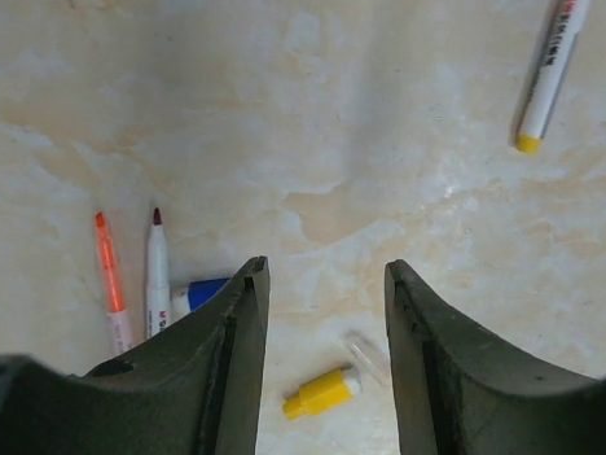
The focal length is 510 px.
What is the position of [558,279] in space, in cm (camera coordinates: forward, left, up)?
(25.4, -13.1, -2.7)

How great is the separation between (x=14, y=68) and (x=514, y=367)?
209 mm

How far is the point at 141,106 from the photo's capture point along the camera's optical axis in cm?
20.8

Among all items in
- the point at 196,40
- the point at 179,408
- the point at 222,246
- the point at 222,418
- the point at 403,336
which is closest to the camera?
the point at 179,408

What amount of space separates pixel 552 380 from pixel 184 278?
0.211m

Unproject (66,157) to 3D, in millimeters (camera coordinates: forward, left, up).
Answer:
(213, 98, 29)

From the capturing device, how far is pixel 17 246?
225mm

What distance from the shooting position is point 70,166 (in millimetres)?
215

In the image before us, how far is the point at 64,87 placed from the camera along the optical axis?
0.667ft

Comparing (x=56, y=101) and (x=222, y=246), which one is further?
(x=222, y=246)

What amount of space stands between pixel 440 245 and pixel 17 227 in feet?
0.625

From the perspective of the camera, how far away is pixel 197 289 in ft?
0.761

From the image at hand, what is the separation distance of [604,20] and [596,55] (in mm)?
15

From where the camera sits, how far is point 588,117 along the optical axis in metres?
0.224

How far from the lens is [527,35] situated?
20.9 centimetres

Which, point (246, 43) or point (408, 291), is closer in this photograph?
point (408, 291)

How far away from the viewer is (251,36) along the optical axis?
0.661 ft

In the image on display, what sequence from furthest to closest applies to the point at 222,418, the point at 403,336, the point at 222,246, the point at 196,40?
the point at 222,246 → the point at 196,40 → the point at 403,336 → the point at 222,418

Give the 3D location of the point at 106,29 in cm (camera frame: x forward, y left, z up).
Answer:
(19.7, 7.6, 7.7)

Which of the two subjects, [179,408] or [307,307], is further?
[307,307]

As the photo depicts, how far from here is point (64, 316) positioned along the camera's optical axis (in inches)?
9.43

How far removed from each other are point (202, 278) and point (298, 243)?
47mm

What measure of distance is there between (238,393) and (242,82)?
5.58 inches
